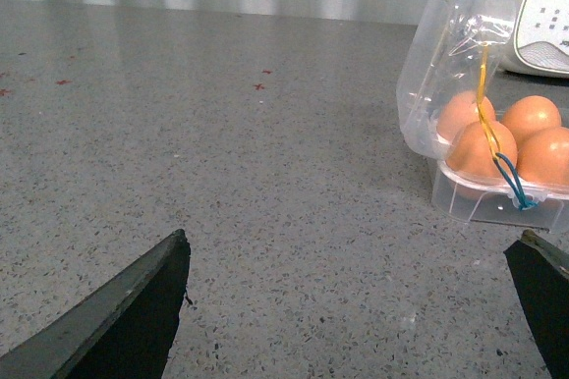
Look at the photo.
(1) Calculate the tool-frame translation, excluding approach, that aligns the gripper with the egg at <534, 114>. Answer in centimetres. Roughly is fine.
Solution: right: 15 centimetres; down: 4 centimetres
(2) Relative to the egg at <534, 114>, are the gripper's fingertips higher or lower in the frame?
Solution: lower
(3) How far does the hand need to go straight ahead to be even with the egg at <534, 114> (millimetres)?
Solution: 177 millimetres
